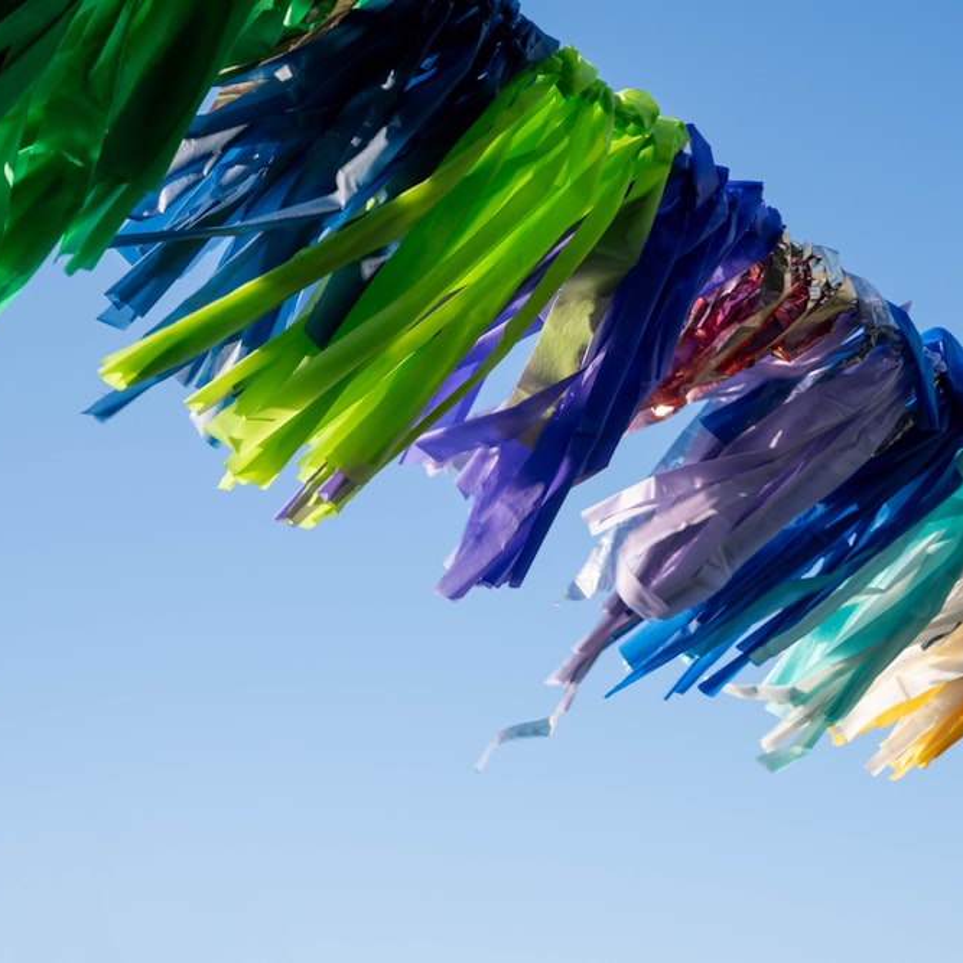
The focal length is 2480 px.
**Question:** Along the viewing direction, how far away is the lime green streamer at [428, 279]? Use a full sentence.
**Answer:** The distance from the camera to the lime green streamer at [428, 279] comes out to 1.26m.

